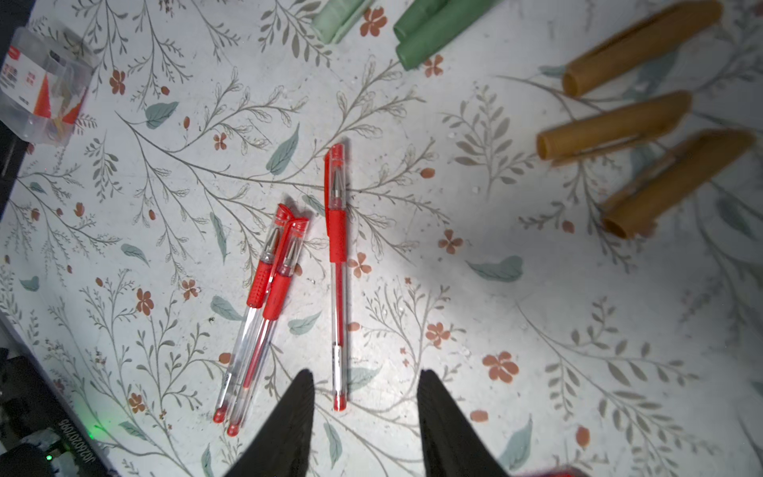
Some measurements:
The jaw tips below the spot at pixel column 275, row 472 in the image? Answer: No.
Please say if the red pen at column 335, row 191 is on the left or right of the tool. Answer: Left.
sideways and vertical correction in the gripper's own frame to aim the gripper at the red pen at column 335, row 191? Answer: Left 22 mm and up 39 mm.
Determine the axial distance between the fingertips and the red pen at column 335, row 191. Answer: Around 88 mm.
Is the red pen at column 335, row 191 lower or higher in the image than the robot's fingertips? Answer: Higher.
